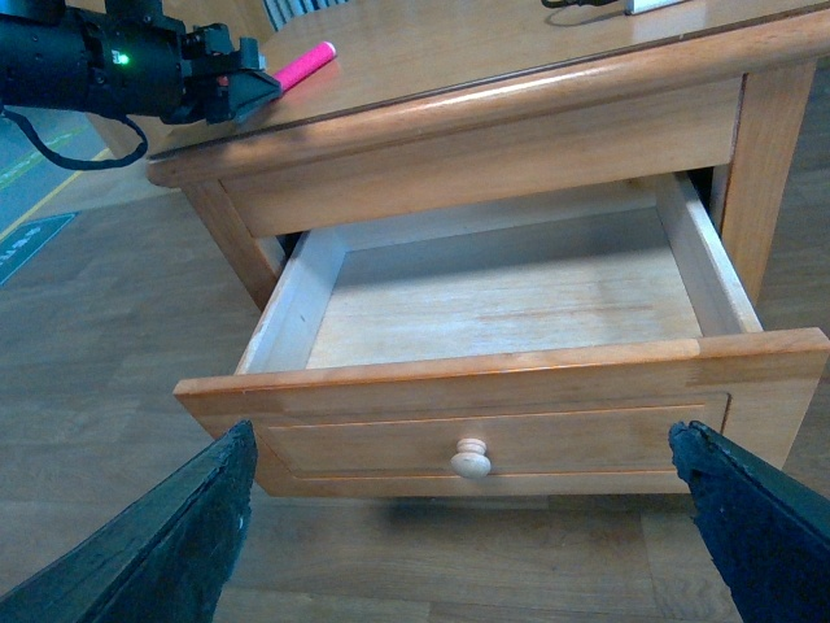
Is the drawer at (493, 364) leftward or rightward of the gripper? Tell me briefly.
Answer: Looks like right.
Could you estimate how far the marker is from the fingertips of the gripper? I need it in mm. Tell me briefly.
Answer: 436 mm away.
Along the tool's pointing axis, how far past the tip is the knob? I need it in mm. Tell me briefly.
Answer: Around 160 mm forward.
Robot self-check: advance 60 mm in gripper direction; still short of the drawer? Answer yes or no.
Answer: yes
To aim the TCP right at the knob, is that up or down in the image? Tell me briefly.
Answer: Down, toward the knob.
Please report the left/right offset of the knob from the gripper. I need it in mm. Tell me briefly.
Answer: Probably 25 mm to the right.
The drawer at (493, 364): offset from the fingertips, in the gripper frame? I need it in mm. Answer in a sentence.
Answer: Go 33 mm to the right, 92 mm down and 155 mm forward.
